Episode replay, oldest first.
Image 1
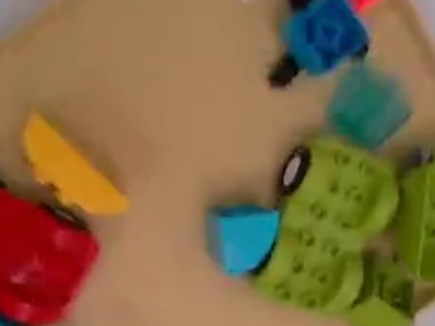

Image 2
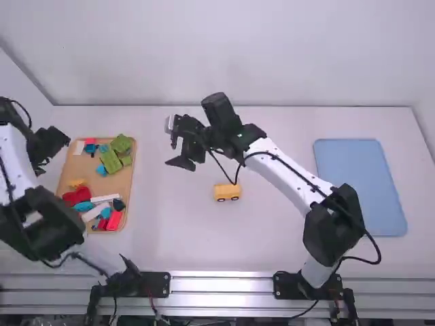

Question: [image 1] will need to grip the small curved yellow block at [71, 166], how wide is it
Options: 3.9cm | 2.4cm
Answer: 2.4cm

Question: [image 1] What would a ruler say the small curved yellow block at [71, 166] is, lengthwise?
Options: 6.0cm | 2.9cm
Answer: 6.0cm

